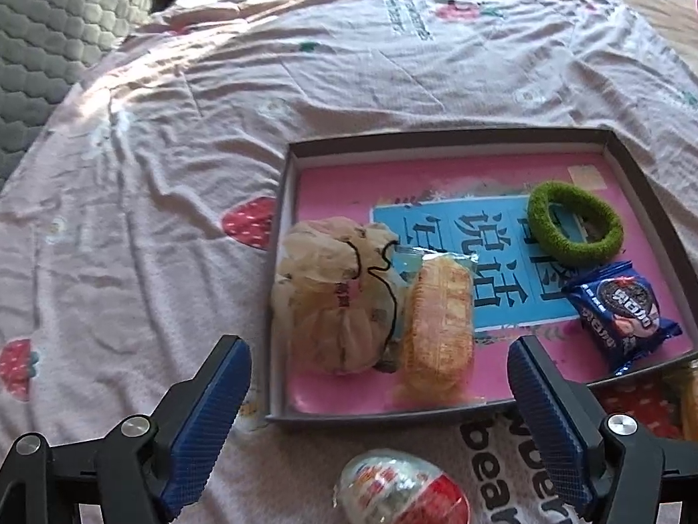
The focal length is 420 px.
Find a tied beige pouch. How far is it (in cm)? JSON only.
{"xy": [333, 295], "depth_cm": 24.7}
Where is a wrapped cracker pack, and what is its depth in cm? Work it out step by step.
Pixel: (440, 322)
Opposite edges: (405, 327), (473, 333)
Size in the image = sqrt((473 - 405)^2 + (333 - 327)^2) = 68 px
Actual size: about 4.1 cm
Depth = focal length * actual size / size in the image = 420 * 4.1 / 68 = 25.3 cm
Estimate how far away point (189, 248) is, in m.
0.316
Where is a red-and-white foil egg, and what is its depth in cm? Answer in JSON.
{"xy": [403, 513], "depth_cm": 16.1}
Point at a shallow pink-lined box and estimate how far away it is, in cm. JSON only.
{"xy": [316, 181], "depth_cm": 35.4}
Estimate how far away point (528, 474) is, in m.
0.208
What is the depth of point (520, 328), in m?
0.265
